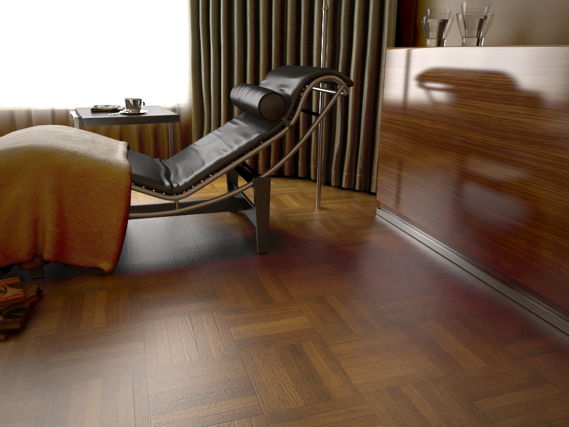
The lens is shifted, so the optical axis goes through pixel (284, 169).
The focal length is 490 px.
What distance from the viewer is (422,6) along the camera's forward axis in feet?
9.67

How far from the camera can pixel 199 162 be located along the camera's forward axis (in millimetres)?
2177

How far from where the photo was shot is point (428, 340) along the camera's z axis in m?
1.51

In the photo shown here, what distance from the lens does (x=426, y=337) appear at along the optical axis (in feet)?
5.02

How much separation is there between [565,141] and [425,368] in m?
0.81

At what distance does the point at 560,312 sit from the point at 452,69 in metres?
1.00

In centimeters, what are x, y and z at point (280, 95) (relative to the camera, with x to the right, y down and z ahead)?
(-2, -31, 206)

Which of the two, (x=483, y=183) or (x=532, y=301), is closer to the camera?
(x=532, y=301)

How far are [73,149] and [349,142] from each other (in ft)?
5.70

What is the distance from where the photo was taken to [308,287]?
6.05 ft

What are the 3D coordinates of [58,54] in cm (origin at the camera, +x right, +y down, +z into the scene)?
(-156, -80, 340)

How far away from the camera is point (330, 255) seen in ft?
7.04

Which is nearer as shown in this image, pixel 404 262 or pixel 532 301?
pixel 532 301

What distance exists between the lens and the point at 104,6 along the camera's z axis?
3414 millimetres

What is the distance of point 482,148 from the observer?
1875mm

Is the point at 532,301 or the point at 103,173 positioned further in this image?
the point at 103,173

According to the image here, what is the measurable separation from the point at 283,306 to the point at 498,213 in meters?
0.86

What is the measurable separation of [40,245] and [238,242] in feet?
2.73

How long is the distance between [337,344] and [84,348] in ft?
2.45

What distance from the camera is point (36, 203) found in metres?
1.80

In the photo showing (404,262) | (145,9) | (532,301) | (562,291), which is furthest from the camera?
(145,9)

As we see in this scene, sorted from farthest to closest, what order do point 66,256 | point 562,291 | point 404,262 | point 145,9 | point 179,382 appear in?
1. point 145,9
2. point 404,262
3. point 66,256
4. point 562,291
5. point 179,382

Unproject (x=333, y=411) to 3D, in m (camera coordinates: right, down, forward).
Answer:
(0.12, 0.59, 1.21)
